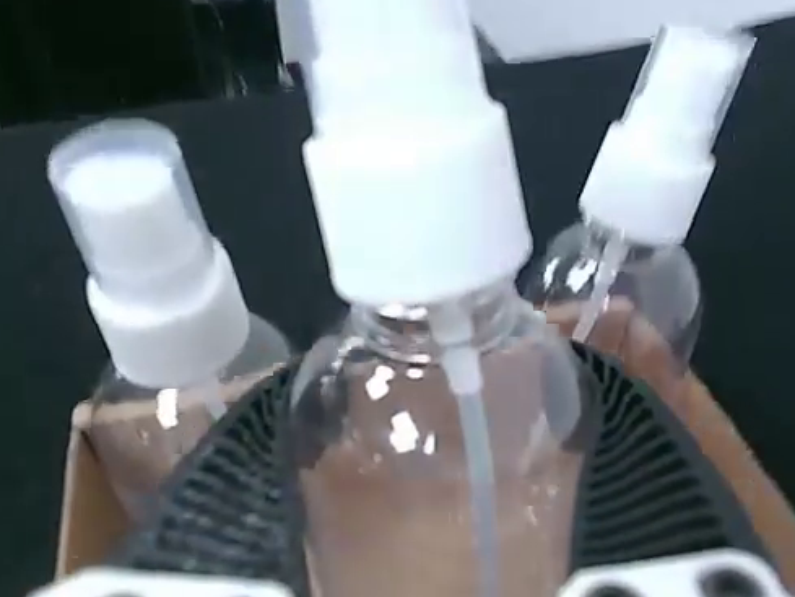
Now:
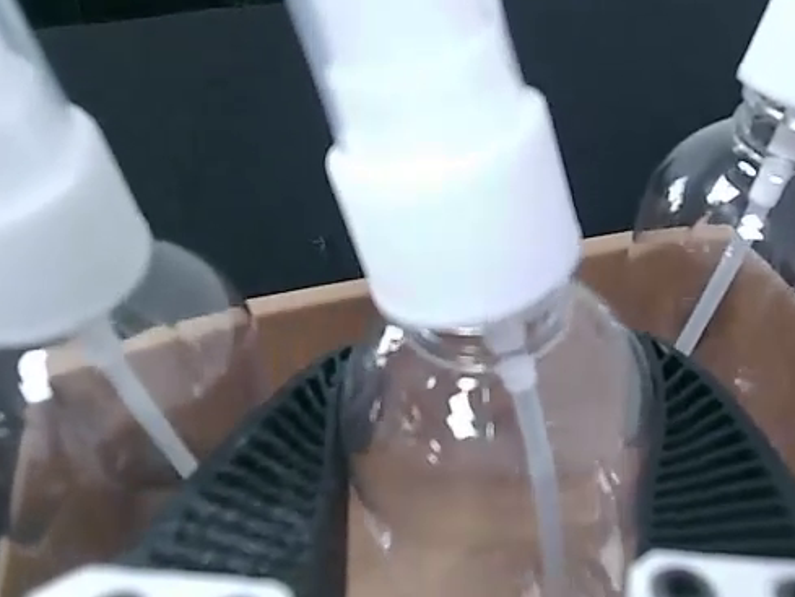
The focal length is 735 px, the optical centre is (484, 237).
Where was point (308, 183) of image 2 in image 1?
[277, 255]
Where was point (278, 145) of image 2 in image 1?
[251, 222]
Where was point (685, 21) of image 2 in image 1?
[604, 103]
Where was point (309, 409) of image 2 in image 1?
on the gripper
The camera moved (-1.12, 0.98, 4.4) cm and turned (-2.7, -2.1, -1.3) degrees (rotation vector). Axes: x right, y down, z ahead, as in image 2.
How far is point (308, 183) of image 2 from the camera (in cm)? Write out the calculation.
In image 1: (277, 255)
Lens distortion: small
With the camera's turn undone = (277, 255) rotated by (2.7, 2.1, 1.3) degrees = (306, 216)
Disparity in y = 216 - 183 = 33 px
Pixels from centre = 216 - 237 = -21 px
Depth = (focal length × move down - pixels from centre × move ahead) / disparity = (735 × 0.98 - (-21) × 4.4) / 33 = (720.3 - (-92.4)) / 33 = 812.7 / 33 = 24.6 cm
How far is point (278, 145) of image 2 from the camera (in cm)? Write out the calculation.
In image 1: (251, 222)
Lens distortion: small
With the camera's turn undone = (251, 222) rotated by (2.7, 2.1, 1.3) degrees = (281, 183)
Disparity in y = 183 - 145 = 38 px
Pixels from centre = 183 - 237 = -54 px
Depth = (focal length × move down - pixels from centre × move ahead) / disparity = (735 × 0.98 - (-54) × 4.4) / 38 = (720.3 - (-237.6)) / 38 = 957.9 / 38 = 25.2 cm
